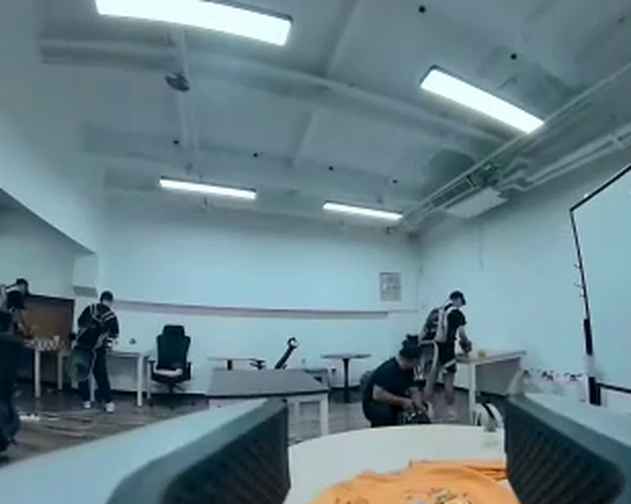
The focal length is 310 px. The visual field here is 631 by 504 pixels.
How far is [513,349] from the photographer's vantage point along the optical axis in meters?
3.471

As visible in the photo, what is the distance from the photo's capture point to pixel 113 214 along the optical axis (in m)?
4.917

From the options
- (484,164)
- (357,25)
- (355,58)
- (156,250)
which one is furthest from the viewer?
(156,250)

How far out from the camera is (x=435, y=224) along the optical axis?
5.578 metres

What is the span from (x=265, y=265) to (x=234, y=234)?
0.728 metres

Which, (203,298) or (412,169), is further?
(203,298)

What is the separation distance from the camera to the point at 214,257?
5.187 metres

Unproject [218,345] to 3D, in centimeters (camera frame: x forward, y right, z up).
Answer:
(493.6, -157.9, -146.5)

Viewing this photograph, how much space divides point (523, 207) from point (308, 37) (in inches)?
132.21

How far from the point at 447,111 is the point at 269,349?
4386 millimetres

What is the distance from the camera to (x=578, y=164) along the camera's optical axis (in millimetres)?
2369

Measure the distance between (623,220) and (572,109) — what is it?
243.8 cm

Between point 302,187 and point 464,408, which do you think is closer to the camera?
point 464,408

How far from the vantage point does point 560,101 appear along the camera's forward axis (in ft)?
8.424

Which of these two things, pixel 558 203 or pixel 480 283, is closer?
pixel 558 203

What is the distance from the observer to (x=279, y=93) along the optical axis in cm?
284.1

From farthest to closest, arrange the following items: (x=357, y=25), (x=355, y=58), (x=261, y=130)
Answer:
1. (x=261, y=130)
2. (x=355, y=58)
3. (x=357, y=25)

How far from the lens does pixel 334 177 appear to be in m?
4.505

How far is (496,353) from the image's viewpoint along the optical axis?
134.86 inches

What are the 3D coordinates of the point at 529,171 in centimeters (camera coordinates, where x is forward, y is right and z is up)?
(293.9, 242.7, 96.5)

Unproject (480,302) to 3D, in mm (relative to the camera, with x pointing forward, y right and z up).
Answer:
(4192, 2461, -786)

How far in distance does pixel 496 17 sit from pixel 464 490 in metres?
3.135

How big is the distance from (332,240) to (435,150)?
257.2 centimetres
